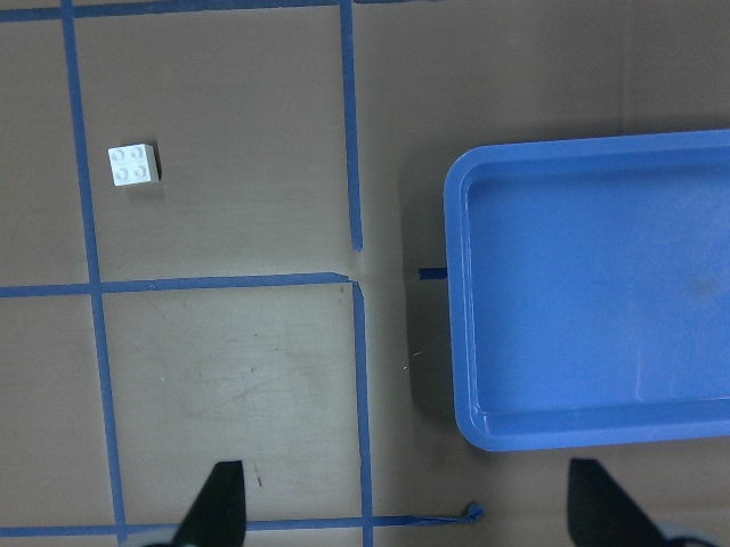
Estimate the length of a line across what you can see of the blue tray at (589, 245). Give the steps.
Actual size ~ 25.9 cm
Opposite edges: (585, 141), (601, 443)
Size in pixels = sqrt((601 - 585)**2 + (443 - 141)**2) = 302 px
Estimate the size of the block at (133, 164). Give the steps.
Actual size ~ 3.8 cm
Opposite edges: (112, 168), (154, 161)
Size in pixels = sqrt((154 - 112)**2 + (168 - 161)**2) = 43 px
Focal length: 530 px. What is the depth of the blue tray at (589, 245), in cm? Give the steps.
Depth = focal length * actual size / size in pixels = 530 * 25.9 / 302 = 45.5 cm
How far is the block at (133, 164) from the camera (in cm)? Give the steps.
Depth = focal length * actual size / size in pixels = 530 * 3.8 / 43 = 46.8 cm
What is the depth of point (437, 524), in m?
0.510
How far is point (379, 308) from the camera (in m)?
0.486
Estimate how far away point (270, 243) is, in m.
0.479
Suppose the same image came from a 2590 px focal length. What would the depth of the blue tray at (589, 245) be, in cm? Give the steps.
Depth = focal length * actual size / size in pixels = 2590 * 25.9 / 302 = 222.1 cm
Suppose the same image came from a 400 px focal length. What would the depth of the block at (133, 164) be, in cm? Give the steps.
Depth = focal length * actual size / size in pixels = 400 * 3.8 / 43 = 35.3 cm
